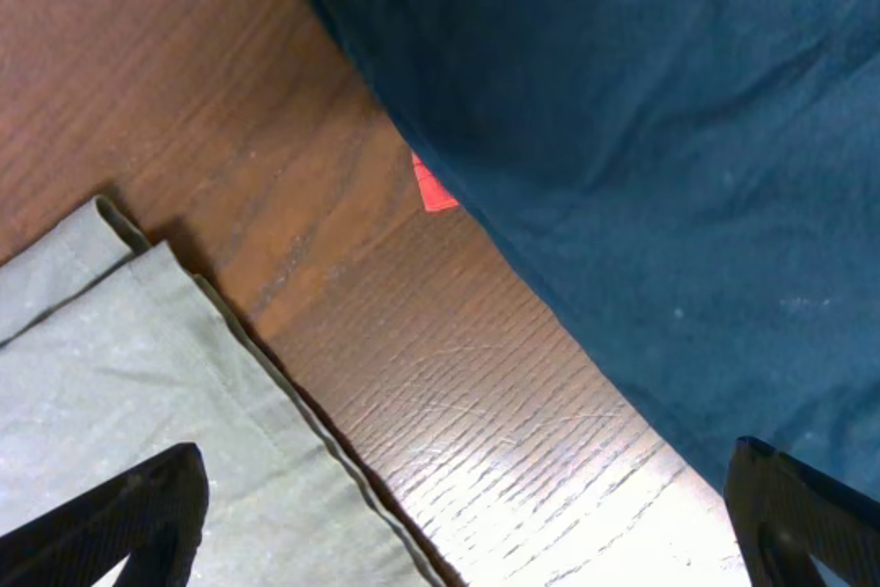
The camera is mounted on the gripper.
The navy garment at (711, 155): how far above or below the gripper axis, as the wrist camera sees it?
For the arm to point straight at the navy garment, its up/down shift in the gripper's own frame is 3.5cm up.

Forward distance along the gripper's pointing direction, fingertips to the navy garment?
The forward offset of the navy garment from the gripper's fingertips along the tool axis is 13.4cm.

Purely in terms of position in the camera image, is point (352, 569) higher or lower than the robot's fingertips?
Point (352, 569) is lower in the camera image.

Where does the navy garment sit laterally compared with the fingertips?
Compared with the fingertips, the navy garment sits off to the side by 9.5cm right.

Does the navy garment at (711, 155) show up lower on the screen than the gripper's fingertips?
No.

